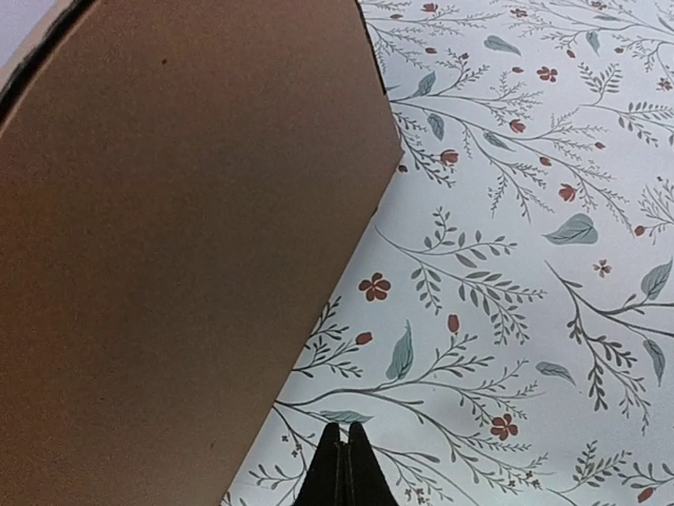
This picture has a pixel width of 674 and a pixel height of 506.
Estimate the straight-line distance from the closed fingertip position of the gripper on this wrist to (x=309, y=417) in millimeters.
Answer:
104

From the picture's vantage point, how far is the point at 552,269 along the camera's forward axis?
17.3 centimetres

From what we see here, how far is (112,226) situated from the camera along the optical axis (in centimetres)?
7.1

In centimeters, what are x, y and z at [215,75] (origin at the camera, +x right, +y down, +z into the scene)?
(-3.1, -4.5, 8.0)

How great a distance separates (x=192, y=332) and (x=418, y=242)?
0.135 m

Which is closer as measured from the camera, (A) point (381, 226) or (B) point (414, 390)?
(B) point (414, 390)

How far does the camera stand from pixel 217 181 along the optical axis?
0.317 feet

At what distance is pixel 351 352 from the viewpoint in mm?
192

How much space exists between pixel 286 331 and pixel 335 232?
55 mm

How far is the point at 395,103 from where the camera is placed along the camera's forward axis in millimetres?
239

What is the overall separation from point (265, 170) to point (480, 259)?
130 millimetres

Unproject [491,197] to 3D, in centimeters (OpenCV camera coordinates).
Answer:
(9.0, -3.1, 19.7)

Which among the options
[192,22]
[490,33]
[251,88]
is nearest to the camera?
[192,22]

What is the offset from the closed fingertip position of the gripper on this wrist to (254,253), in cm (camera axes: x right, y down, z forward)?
(-3.1, -5.2, 3.3)

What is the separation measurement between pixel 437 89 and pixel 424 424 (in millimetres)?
217

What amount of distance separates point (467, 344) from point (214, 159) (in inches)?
5.91

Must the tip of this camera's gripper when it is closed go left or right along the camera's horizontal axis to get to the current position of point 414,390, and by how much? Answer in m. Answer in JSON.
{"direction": "right", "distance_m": 0.039}

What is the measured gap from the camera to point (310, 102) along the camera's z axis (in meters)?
0.119

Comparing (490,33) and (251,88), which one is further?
(490,33)

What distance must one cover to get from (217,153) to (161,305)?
0.046m

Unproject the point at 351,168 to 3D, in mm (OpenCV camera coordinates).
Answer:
(6, -39, 167)

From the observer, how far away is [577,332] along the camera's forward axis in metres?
0.158

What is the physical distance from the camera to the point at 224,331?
0.126 m

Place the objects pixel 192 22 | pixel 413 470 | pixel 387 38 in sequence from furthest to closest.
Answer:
pixel 387 38
pixel 413 470
pixel 192 22

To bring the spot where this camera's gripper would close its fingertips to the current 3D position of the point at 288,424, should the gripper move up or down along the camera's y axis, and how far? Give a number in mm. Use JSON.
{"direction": "down", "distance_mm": 47}

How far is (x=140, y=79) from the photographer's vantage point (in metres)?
0.064
